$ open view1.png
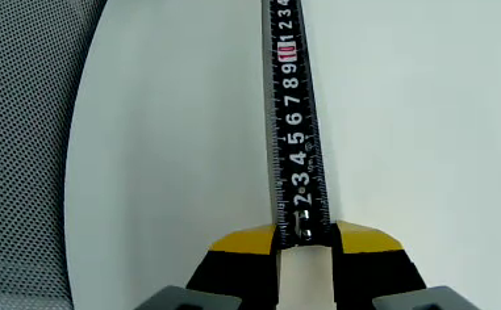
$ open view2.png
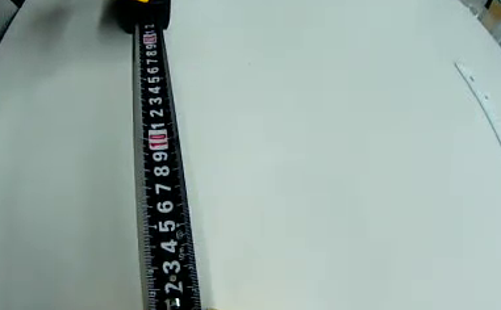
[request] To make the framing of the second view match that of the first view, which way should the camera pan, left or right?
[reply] Left
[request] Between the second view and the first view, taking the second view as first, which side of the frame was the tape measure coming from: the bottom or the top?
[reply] The bottom
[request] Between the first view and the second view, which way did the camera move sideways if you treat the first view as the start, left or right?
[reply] Right
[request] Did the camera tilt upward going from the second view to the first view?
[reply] No
